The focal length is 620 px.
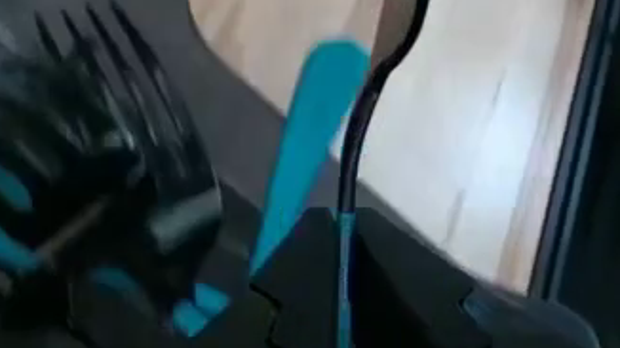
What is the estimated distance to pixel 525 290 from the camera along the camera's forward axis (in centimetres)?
29.9

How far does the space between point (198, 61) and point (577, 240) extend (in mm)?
219

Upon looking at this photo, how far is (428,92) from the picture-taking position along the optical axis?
0.271 m

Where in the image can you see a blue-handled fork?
(400, 6)

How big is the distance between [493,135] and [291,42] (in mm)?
115

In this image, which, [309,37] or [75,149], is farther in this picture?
[309,37]

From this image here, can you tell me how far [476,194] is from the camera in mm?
282

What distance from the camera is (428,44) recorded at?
272 millimetres

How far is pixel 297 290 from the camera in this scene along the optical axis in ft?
0.245

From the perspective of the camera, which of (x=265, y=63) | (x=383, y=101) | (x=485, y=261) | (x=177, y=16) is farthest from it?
(x=485, y=261)

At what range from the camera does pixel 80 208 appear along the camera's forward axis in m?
0.140

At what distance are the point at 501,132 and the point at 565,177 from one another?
48 millimetres

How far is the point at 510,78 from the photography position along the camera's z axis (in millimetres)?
302

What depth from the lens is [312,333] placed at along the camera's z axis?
0.065 meters

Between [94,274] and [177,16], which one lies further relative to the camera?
[177,16]

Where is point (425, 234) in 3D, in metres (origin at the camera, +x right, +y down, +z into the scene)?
(0.048, 0.025, 0.264)

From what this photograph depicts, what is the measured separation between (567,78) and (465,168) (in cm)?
9.4

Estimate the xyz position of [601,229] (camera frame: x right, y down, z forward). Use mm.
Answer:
(160, 30, 345)
